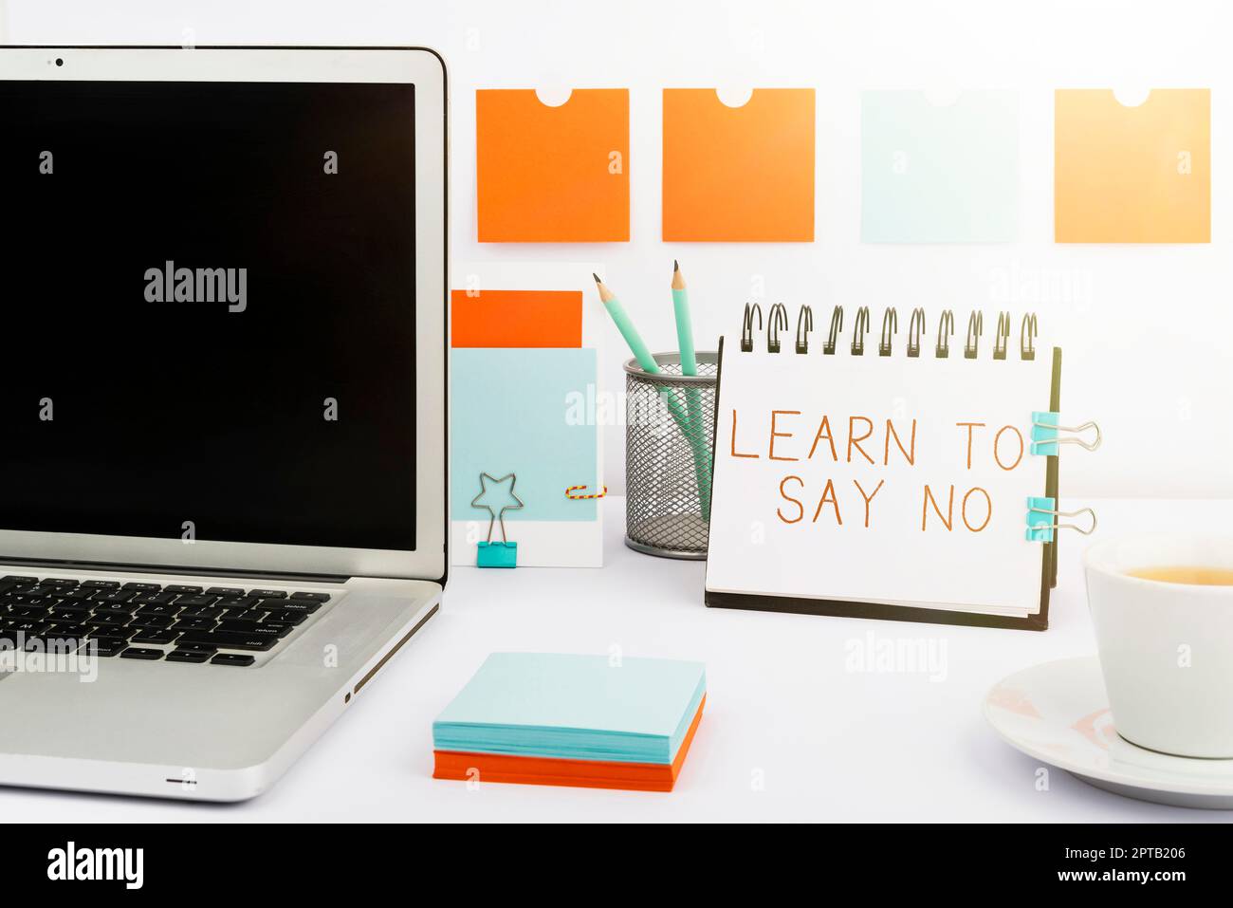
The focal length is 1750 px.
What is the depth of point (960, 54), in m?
0.942
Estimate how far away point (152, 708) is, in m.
0.620
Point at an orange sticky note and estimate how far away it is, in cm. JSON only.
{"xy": [553, 167], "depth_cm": 96.8}
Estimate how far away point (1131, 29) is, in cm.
93.5
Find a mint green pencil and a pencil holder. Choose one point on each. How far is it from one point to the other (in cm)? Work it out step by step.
Mint green pencil: at (690, 370), depth ≈ 85.2 cm
Pencil holder: at (670, 455), depth ≈ 85.0 cm
Gap in the image plane ≈ 4.3 cm
Depth gap = 85.2 − 85.0 = 0.2 cm
Straight-line distance = √(gap in the image plane² + depth gap²) = √(4.3² + 0.2²) = 4.3 cm
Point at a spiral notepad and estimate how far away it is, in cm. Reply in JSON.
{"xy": [888, 467], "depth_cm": 75.7}
